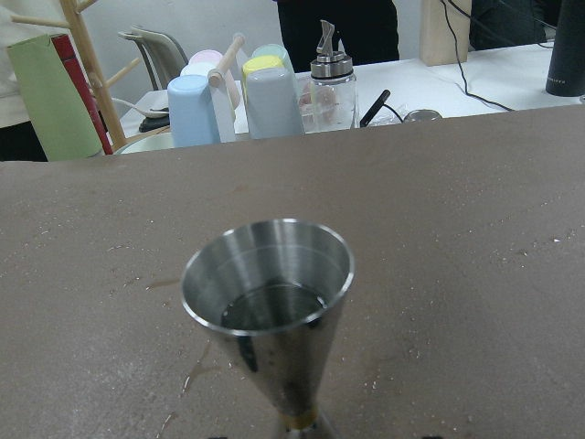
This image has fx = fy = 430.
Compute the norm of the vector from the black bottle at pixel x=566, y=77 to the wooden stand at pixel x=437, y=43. 32.6 cm
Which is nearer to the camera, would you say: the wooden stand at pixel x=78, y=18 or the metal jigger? the metal jigger
